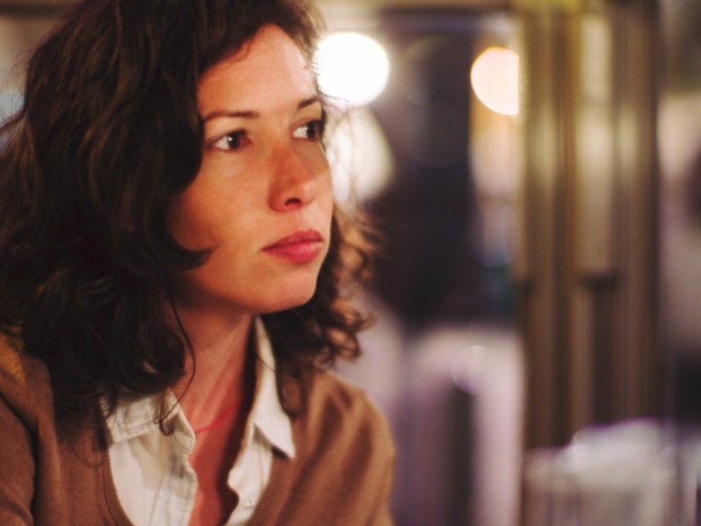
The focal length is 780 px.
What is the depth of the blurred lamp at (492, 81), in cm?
293.4
